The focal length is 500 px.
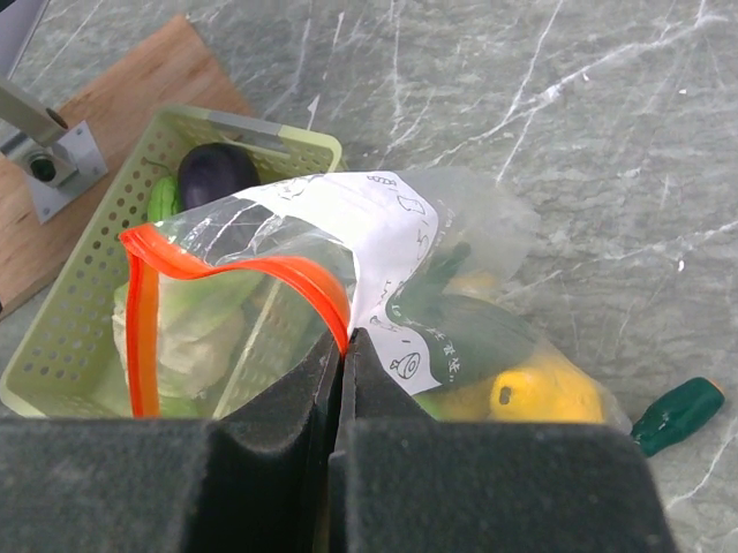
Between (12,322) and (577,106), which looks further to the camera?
(12,322)

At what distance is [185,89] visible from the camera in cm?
56.9

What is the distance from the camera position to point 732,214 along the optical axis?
367 millimetres

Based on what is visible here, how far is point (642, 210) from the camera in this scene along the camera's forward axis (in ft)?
1.269

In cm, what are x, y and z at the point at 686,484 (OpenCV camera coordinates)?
(20.5, 13.4, 32.2)

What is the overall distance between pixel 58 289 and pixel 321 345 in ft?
1.294

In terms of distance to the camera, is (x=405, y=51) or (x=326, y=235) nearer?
(x=326, y=235)

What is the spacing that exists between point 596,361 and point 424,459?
370mm

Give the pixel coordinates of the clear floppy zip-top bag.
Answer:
(479, 230)

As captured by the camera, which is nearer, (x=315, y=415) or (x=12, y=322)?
(x=315, y=415)

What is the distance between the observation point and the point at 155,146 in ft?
1.546

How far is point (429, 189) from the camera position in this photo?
7.21 inches

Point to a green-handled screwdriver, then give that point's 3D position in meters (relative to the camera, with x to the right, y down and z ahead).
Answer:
(678, 415), at (0.197, 0.089, 0.318)

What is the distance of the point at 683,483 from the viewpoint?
0.322m

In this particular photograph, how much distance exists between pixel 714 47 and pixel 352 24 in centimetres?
34.3

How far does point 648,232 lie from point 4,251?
0.663m

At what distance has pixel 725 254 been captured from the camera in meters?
0.360

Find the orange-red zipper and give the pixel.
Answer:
(236, 267)

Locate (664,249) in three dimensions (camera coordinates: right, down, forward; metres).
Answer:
(0.221, -0.020, 0.373)

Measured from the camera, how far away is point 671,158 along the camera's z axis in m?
0.394
